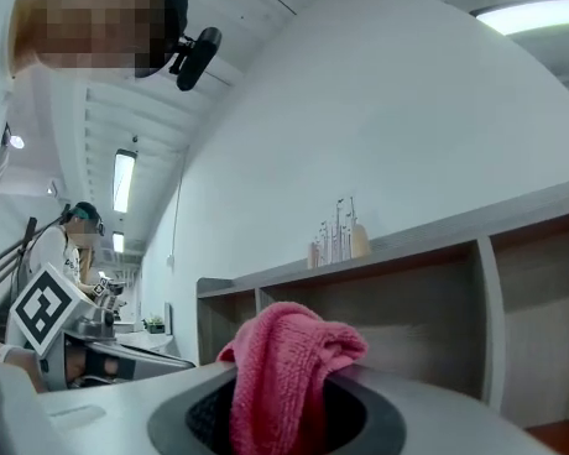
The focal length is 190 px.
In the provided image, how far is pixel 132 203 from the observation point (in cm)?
244.5

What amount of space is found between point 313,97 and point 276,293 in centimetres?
59.6

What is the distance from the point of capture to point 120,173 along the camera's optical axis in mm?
1509

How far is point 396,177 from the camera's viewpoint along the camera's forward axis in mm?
318

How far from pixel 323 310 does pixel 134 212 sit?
11.368 feet

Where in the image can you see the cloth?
[280,403]

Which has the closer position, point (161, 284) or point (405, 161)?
point (405, 161)

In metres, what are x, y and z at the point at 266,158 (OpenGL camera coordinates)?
(-0.061, 0.241, -0.649)

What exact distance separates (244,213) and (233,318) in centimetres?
36.7

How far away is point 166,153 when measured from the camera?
6.251 ft

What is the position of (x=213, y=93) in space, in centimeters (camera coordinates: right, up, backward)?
(-60.3, 120.4, -146.0)

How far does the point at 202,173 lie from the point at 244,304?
99.2 centimetres

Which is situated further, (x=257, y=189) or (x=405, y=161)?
(x=257, y=189)

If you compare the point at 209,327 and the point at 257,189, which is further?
the point at 257,189

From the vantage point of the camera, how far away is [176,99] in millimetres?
1415

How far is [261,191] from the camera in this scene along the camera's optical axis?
62.0 centimetres

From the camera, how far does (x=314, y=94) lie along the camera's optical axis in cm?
55.2

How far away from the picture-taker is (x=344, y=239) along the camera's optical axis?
293 millimetres
